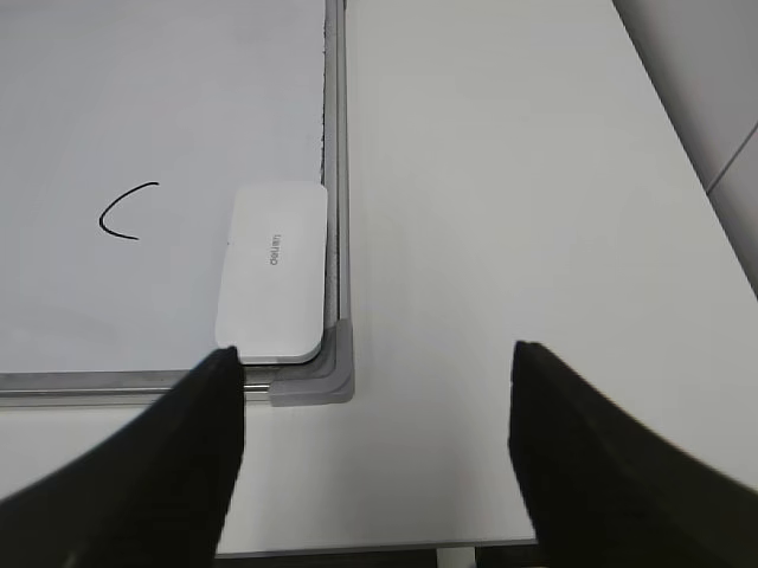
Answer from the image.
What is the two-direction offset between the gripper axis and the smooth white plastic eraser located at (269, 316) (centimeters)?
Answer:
left by 5.8, down by 9.3
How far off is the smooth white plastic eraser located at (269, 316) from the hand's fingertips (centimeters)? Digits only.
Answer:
22.2
